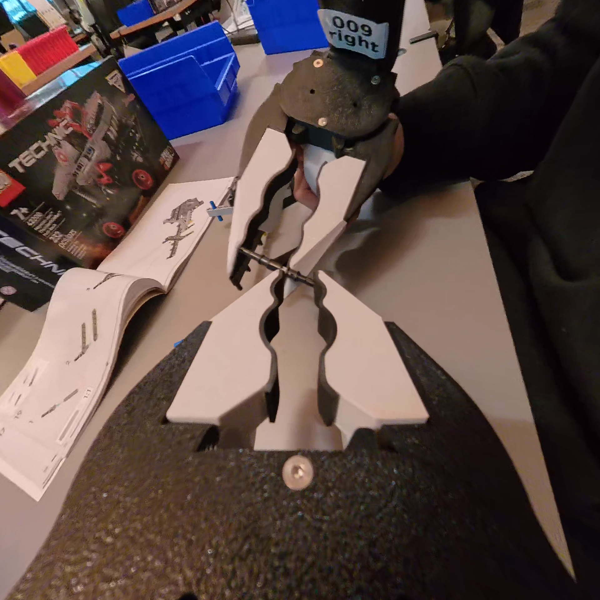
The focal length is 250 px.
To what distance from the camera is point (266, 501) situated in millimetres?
46

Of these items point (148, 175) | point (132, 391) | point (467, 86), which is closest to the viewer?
point (132, 391)

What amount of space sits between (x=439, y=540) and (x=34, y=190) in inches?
16.00

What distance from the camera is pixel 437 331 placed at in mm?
181

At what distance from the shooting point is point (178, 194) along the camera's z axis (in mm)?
380

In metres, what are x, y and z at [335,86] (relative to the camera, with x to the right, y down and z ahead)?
(0.023, -0.139, 0.163)

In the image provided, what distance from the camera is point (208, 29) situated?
0.51 m

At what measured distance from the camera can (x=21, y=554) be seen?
0.567 feet

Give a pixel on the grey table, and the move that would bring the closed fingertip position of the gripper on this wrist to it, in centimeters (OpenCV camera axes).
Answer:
[406,308], offset (8.3, 2.1, 4.3)

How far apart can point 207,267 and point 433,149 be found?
0.25 meters

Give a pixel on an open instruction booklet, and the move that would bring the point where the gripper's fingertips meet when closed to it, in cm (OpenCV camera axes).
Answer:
[97,324], offset (-19.5, 3.8, 9.0)

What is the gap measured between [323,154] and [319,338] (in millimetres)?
138

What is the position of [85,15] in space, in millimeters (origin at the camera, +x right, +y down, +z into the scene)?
(-2191, -2914, 2575)

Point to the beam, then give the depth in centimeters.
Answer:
[239,273], 17.8 centimeters

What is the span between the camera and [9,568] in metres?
0.17

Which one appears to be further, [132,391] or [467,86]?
[467,86]

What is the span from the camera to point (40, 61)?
4.567 feet

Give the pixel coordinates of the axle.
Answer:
(274, 264)

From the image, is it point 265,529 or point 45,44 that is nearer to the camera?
point 265,529

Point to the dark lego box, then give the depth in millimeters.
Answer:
[81, 162], 304 millimeters

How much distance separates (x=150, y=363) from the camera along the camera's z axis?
23.0cm

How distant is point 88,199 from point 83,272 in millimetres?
104
